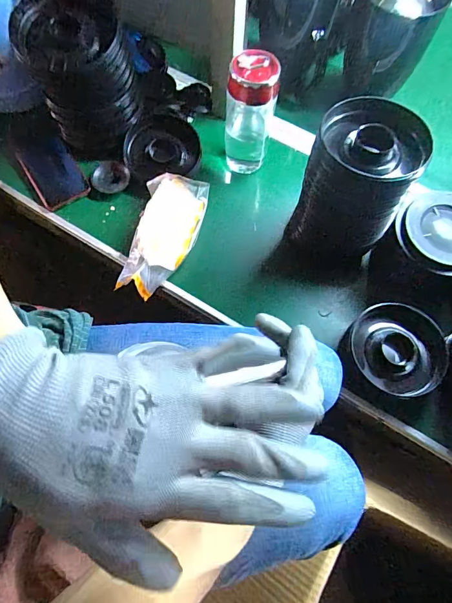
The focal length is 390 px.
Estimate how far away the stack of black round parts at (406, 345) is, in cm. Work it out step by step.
Edges: (348, 341), (451, 341)
Physical size: about 13.8 cm
Apparent size = 451 - 348 = 103 px
Distance = focal length * physical size / apparent size = 390 * 13.8 / 103 = 52.3 cm
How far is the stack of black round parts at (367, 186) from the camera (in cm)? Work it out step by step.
Edges: (390, 100), (328, 256)
Physical size: about 22.4 cm
Apparent size = sqrt((390 - 328)^2 + (256 - 100)^2) = 168 px
Distance = focal length * physical size / apparent size = 390 * 22.4 / 168 = 52.0 cm
